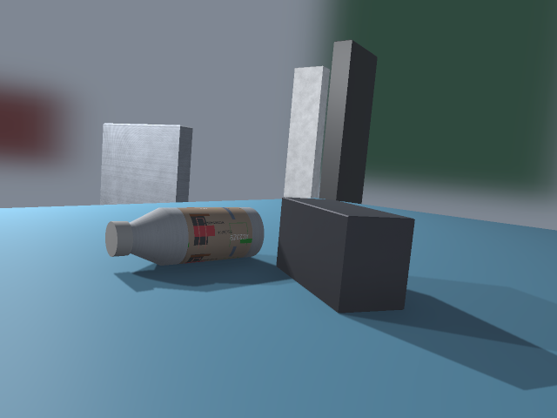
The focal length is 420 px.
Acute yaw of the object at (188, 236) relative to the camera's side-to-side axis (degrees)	40
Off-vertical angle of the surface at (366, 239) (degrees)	0
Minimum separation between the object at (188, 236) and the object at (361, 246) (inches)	0.8
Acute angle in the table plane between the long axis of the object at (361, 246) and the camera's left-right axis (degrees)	70
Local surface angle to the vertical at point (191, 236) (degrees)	9
